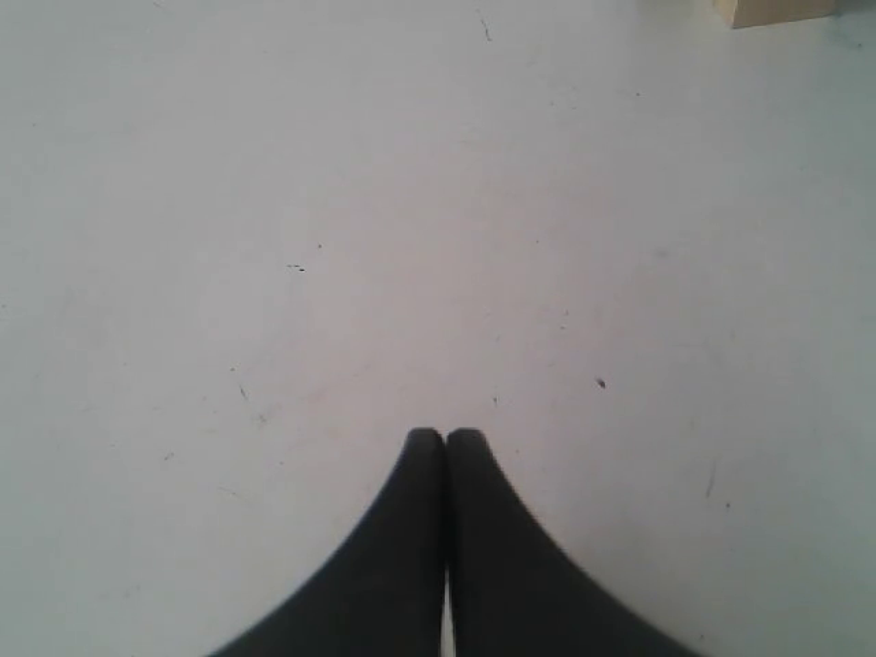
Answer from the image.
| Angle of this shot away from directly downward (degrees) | 41 |
